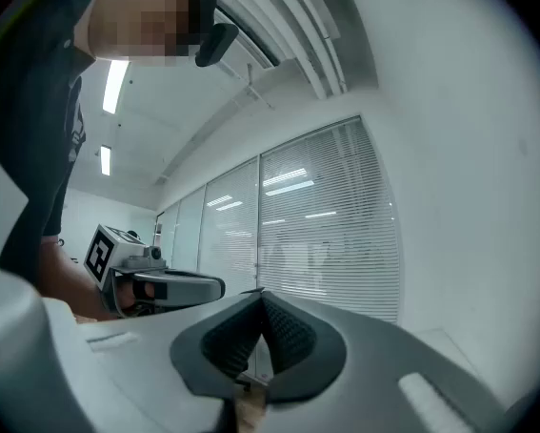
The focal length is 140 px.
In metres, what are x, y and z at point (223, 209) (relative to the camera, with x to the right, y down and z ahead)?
(-0.616, -0.096, 1.838)

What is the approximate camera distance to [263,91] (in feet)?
6.28

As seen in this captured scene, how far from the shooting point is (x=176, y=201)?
2.98 metres

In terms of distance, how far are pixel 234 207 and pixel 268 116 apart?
1.33 meters

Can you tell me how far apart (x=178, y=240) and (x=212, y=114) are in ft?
8.07

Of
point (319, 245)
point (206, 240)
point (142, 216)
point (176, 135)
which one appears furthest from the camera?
point (142, 216)

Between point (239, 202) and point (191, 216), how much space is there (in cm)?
124.0

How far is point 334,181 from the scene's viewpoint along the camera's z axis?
112.2 centimetres

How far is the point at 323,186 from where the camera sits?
116.6 centimetres

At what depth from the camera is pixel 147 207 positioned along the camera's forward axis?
146.35 inches

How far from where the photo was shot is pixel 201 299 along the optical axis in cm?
12.4

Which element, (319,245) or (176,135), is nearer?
(319,245)

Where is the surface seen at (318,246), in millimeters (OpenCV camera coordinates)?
(378, 231, 1075)

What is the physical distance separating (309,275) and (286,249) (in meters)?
0.29

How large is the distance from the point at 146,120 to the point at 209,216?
7.939 ft

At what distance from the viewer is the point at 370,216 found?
36.30 inches

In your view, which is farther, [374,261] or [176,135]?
[176,135]

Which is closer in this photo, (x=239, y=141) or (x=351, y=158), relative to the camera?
(x=351, y=158)

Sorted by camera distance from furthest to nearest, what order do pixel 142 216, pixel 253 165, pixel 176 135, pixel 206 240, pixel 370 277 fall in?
pixel 142 216 > pixel 176 135 > pixel 206 240 > pixel 253 165 > pixel 370 277

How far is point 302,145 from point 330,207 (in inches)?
28.69

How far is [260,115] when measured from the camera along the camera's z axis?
1.87 metres

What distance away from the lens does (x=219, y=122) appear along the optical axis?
2467mm

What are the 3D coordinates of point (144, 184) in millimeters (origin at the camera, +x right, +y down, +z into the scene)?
(-4063, -1068, 3677)
